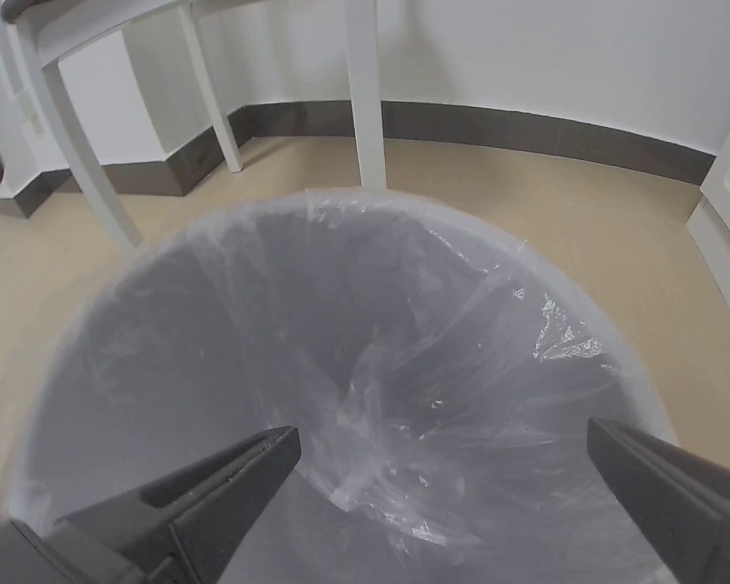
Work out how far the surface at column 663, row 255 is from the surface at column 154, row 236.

Around 0.955 m.

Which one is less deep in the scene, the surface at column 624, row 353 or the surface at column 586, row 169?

It's the surface at column 624, row 353.

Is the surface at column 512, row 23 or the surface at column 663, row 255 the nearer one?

Closer: the surface at column 663, row 255

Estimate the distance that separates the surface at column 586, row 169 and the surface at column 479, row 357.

Best guess: 0.685 m.

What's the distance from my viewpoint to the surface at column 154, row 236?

Around 0.588 m.

